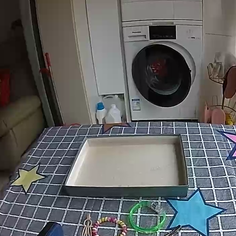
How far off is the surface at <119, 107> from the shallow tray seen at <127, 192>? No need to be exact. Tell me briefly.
Best guess: 140 cm.
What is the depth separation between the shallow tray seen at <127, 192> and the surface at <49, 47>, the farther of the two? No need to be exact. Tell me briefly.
Around 88 cm, I think.
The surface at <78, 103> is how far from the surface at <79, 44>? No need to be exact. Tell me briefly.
My estimate is 42 cm.
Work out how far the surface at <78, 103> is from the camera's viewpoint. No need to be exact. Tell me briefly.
149 cm, roughly.
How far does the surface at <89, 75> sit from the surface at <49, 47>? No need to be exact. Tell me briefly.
I'd say 39 cm.
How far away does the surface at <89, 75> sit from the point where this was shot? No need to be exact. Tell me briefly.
Its depth is about 157 cm.
